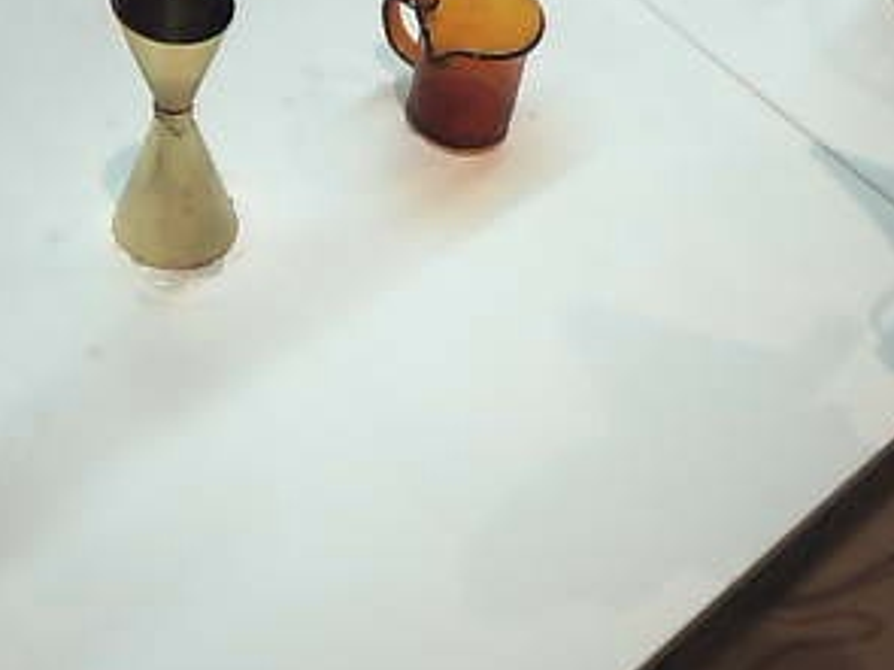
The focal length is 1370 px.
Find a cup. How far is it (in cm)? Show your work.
Position in the image: (480, 22)
Endpoints: (414, 74), (537, 40)
Span in the image = √((537 − 414)² + (74 − 40)²) = 128 px
Actual span ≈ 5.7 cm
Depth = focal length × actual span / span in the image = 1370 × 5.7 / 128 = 61.0 cm
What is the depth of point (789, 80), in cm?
71.8
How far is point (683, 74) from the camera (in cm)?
70.8
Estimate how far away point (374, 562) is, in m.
0.52
